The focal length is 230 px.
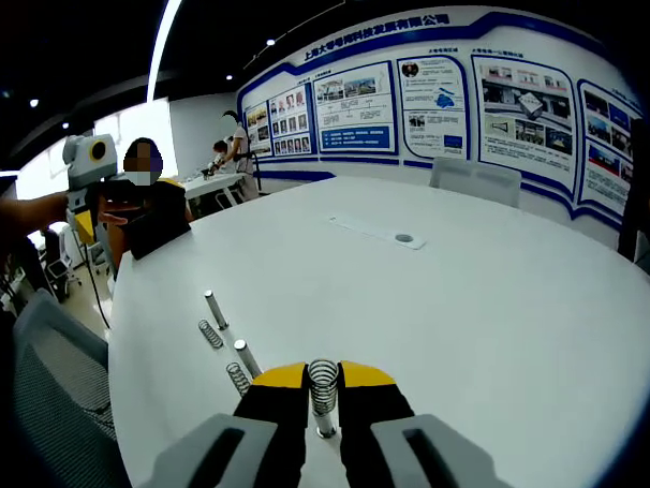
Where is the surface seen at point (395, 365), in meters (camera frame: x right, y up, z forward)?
(0.073, -0.124, 0.201)

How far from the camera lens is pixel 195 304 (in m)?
0.32

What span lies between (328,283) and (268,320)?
11.1cm

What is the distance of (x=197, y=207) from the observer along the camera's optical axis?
247.8cm

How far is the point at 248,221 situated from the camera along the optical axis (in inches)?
26.22

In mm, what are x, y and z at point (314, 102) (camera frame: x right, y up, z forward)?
(-133, 1905, 2608)

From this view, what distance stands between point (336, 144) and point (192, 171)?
3.12m

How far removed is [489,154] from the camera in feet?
4.72

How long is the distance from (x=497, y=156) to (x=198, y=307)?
2.15 metres

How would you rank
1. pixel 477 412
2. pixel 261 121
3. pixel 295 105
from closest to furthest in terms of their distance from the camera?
pixel 477 412
pixel 295 105
pixel 261 121

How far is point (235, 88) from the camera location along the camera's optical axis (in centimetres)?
384.5

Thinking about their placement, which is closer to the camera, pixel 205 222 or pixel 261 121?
pixel 205 222

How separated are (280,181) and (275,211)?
336.5cm

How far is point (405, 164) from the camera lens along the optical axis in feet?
6.91

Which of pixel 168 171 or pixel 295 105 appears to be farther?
pixel 168 171

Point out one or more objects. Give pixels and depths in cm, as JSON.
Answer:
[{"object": "spring", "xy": [322, 392], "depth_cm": 10.2}]

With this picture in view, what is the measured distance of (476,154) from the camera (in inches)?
60.37

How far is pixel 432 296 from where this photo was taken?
0.954 feet
